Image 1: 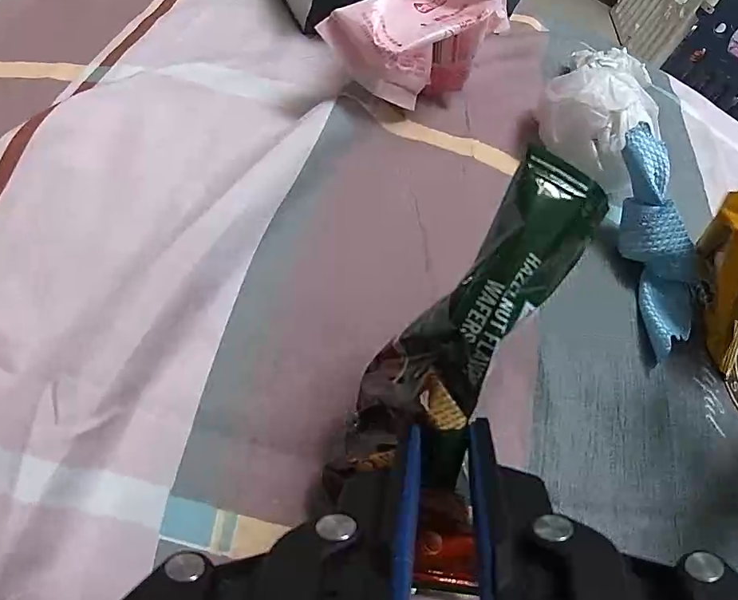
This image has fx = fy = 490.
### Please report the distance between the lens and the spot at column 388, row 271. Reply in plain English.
Measured from the camera, the spot at column 388, row 271 is 20.0 cm away.

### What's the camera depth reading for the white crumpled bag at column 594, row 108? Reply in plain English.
Seen from the camera, the white crumpled bag at column 594, row 108 lies at a depth of 22.4 cm.

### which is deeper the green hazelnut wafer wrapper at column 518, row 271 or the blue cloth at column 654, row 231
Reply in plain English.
Of the green hazelnut wafer wrapper at column 518, row 271 and the blue cloth at column 654, row 231, the more remote from the camera is the blue cloth.

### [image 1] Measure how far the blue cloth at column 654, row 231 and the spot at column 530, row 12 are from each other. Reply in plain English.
A straight line from the blue cloth at column 654, row 231 to the spot at column 530, row 12 would be 27.5 cm long.

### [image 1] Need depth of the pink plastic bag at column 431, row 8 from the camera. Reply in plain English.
The distance between the lens and the pink plastic bag at column 431, row 8 is 21.6 cm.

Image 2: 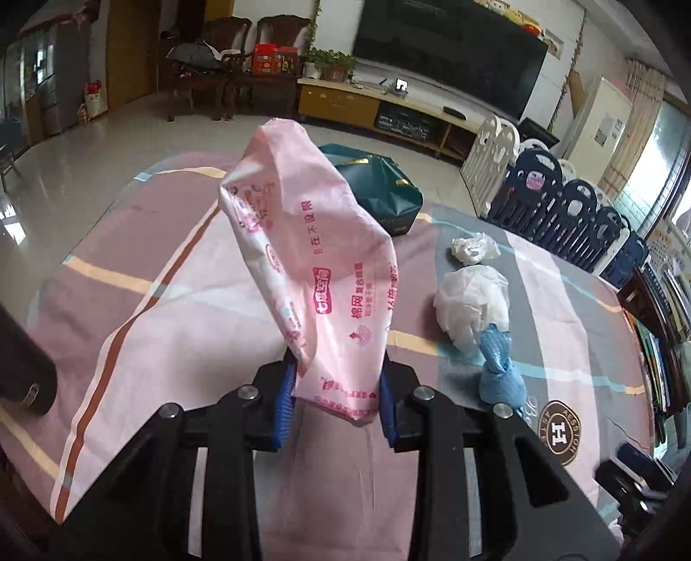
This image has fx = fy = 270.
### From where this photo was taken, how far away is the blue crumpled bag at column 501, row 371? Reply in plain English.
The blue crumpled bag at column 501, row 371 sits 16.5 cm from the camera.

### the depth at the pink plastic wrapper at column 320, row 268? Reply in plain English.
Along the camera's viewing axis, the pink plastic wrapper at column 320, row 268 is 10.3 cm out.

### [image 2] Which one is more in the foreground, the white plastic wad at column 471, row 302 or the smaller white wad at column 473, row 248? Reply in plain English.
The white plastic wad at column 471, row 302 and the smaller white wad at column 473, row 248 differ in depth, and the closer of them is the white plastic wad.

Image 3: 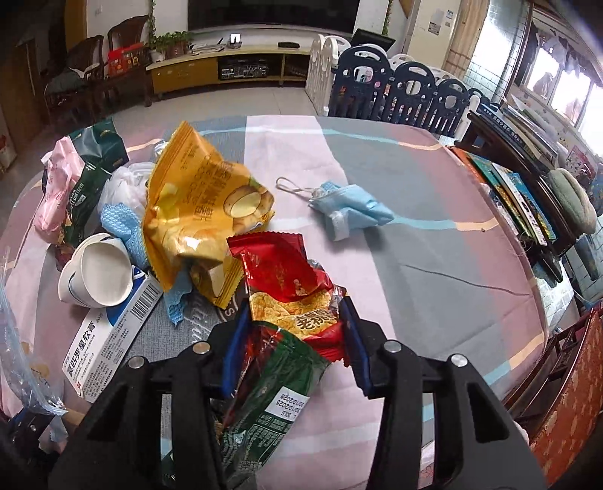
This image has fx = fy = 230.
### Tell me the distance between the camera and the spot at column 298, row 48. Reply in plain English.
Measured from the camera, the spot at column 298, row 48 is 161.2 cm away.

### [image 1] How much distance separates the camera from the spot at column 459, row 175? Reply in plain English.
The range from the camera to the spot at column 459, row 175 is 23.9 cm.

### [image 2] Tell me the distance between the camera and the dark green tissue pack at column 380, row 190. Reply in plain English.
The dark green tissue pack at column 380, row 190 is at a depth of 25.7 cm.

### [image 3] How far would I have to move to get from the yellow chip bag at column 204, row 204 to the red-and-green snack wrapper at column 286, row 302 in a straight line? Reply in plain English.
The actual distance between the yellow chip bag at column 204, row 204 and the red-and-green snack wrapper at column 286, row 302 is close to 10.4 cm.

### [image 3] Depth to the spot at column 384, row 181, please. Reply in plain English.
From where the picture was taken, the spot at column 384, row 181 is about 30.5 cm away.

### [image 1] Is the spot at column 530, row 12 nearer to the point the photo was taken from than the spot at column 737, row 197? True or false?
False

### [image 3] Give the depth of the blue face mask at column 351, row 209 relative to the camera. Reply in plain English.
Looking through the camera, the blue face mask at column 351, row 209 is about 20.8 cm away.

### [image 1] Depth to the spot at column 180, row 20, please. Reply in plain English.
Measured from the camera, the spot at column 180, row 20 is 25.5 cm away.

